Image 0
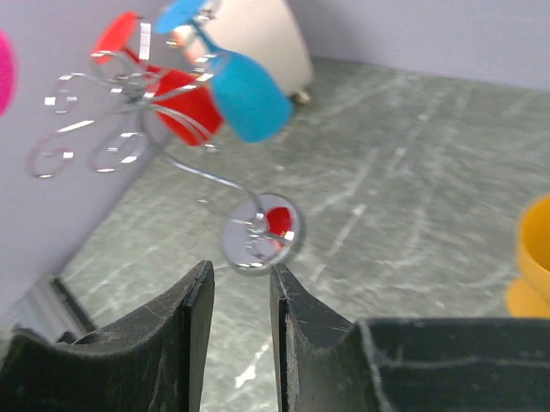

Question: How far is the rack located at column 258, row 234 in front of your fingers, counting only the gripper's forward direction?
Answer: about 28.3 cm

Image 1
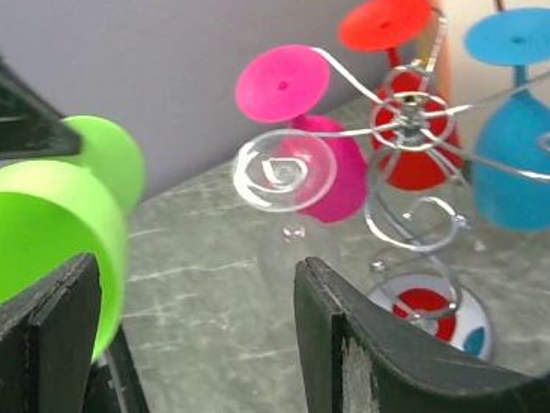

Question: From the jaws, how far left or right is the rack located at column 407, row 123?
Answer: 13.3 cm right

